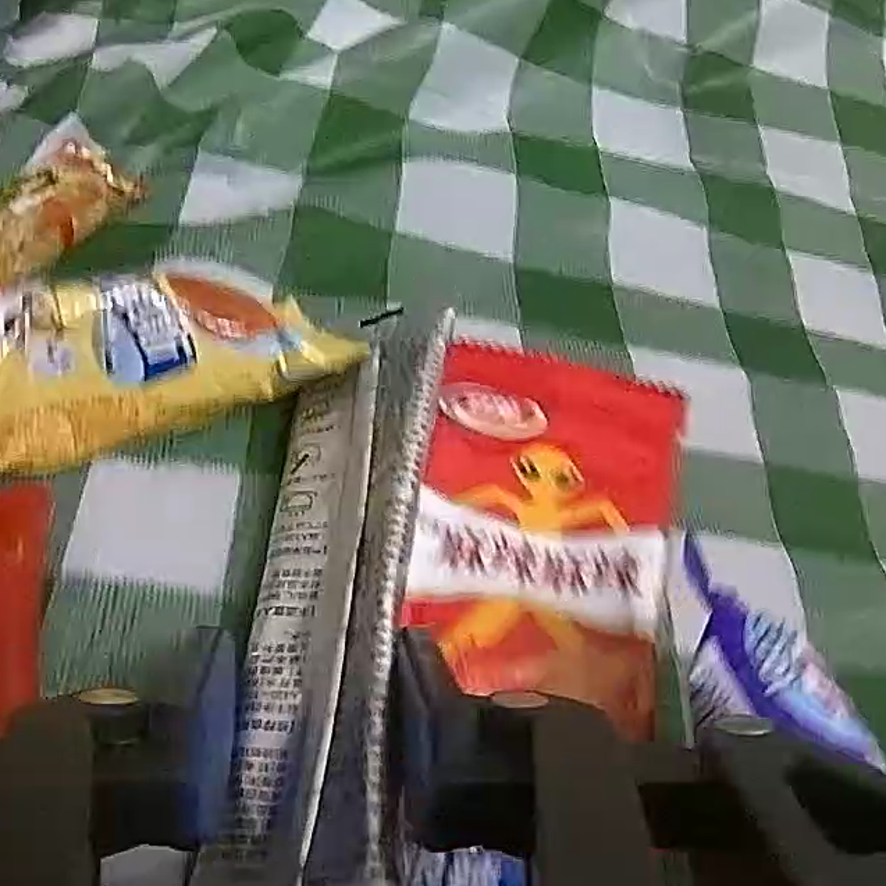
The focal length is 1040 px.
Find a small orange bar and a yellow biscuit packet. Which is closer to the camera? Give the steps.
Small orange bar: pixel (49, 212), depth ≈ 25.1 cm
Yellow biscuit packet: pixel (70, 385), depth ≈ 19.5 cm
Depths: 19.5 < 25.1
Answer: yellow biscuit packet
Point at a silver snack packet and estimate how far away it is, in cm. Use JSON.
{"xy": [334, 584], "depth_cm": 15.6}
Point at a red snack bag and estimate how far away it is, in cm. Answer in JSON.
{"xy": [540, 532], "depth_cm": 19.8}
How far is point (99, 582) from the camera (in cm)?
18.4
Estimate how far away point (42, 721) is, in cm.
9.2
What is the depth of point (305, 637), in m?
0.150
